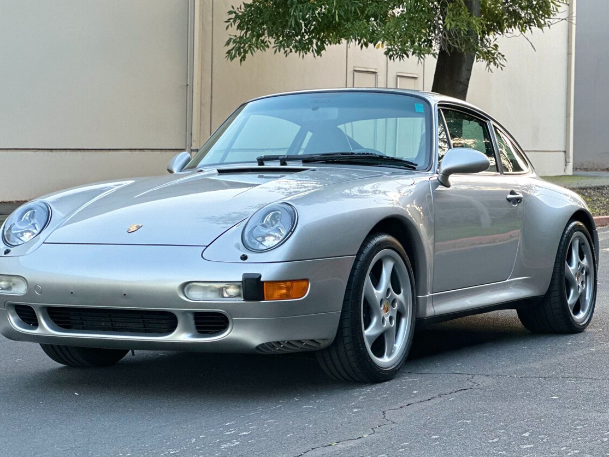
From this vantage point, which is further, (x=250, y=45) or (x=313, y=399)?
(x=250, y=45)

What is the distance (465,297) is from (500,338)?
94 centimetres

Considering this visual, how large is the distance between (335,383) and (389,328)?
38 cm

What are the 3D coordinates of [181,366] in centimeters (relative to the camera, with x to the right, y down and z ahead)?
(-65, 73, 563)

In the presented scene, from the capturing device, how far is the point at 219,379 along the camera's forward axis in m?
5.28

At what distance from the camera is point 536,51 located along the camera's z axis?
91.7ft

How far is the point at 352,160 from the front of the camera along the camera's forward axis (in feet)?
18.8

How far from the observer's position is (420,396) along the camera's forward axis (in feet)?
16.1

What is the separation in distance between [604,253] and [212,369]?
306 inches

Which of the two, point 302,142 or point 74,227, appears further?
point 302,142

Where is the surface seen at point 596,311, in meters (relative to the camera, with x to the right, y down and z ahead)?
(2.14, 0.61, 7.82)

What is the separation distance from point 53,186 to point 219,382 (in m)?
12.1

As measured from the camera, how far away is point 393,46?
1574cm

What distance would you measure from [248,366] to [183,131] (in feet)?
43.9

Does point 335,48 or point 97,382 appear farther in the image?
point 335,48

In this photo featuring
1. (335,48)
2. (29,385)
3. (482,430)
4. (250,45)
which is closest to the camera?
(482,430)

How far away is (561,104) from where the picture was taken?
29.4 meters

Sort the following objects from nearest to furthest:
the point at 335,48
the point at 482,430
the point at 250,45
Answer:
the point at 482,430 → the point at 250,45 → the point at 335,48

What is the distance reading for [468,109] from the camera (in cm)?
653

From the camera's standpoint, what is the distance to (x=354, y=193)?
16.5 ft

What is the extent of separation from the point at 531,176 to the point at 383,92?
1303 millimetres

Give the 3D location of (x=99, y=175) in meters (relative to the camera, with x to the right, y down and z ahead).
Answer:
(-3.36, -0.86, 17.38)

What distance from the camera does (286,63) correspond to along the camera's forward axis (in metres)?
20.8
